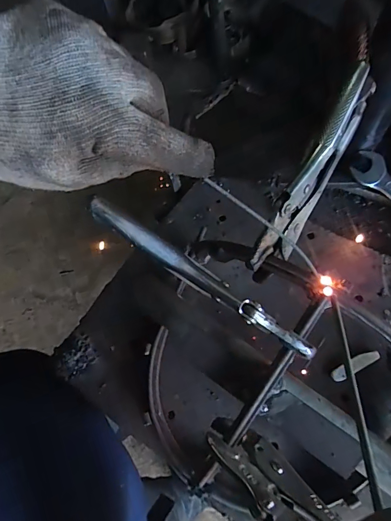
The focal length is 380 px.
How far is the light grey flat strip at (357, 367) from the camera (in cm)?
35.5
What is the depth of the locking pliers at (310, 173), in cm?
28.4
